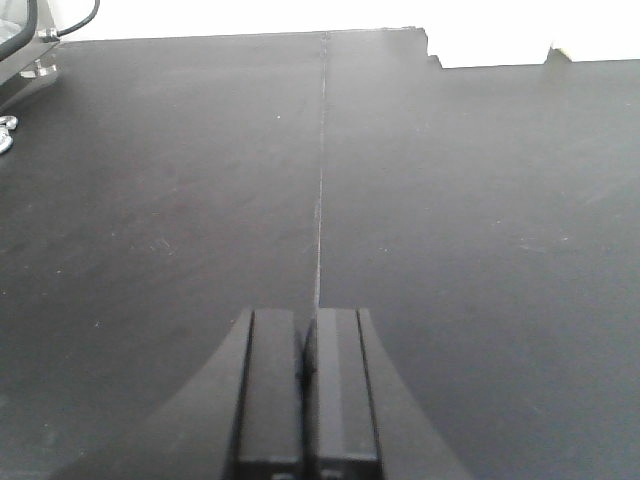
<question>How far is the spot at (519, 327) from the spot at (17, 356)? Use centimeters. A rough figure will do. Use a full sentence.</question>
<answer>The distance of the spot at (519, 327) from the spot at (17, 356) is about 29 cm.</answer>
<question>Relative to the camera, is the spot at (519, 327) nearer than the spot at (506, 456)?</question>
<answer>No</answer>
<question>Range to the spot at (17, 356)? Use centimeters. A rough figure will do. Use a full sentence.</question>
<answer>Seen from the camera, the spot at (17, 356) lies at a depth of 29 cm.</answer>
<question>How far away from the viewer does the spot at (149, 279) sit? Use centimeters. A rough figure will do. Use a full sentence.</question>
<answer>From the viewpoint of this photo, the spot at (149, 279) is 34 cm away.</answer>
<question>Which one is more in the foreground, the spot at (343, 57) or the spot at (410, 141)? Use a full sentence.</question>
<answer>In the depth comparison of the spot at (343, 57) and the spot at (410, 141), the closer one is the spot at (410, 141).</answer>
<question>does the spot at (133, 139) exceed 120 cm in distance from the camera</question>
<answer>No</answer>
